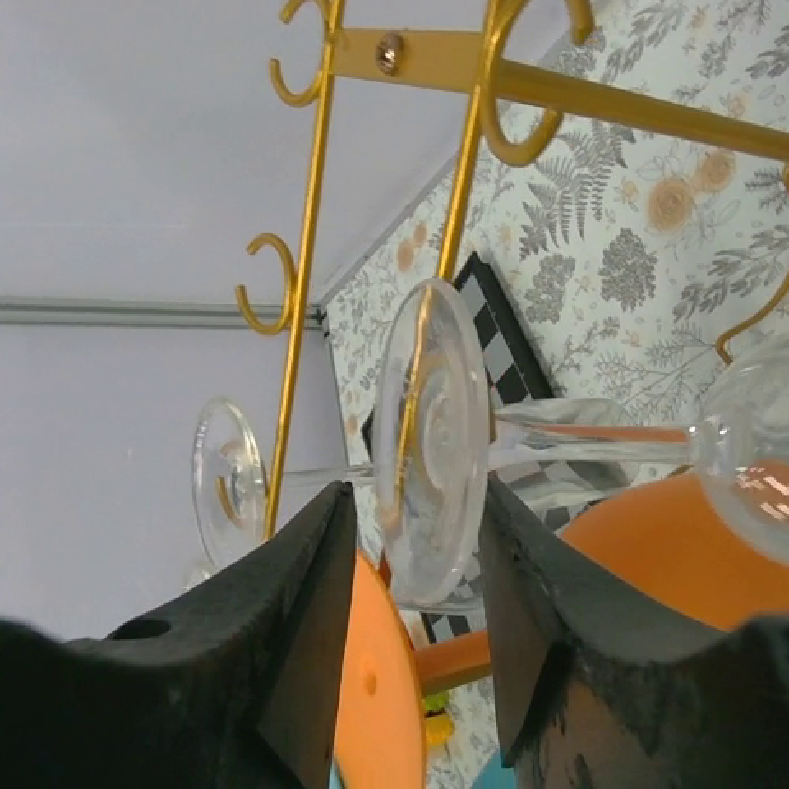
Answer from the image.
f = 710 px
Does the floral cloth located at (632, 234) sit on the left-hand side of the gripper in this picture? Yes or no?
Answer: no
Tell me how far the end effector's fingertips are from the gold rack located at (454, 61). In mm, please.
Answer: about 98 mm
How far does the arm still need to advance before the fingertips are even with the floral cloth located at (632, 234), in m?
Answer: about 0.363 m
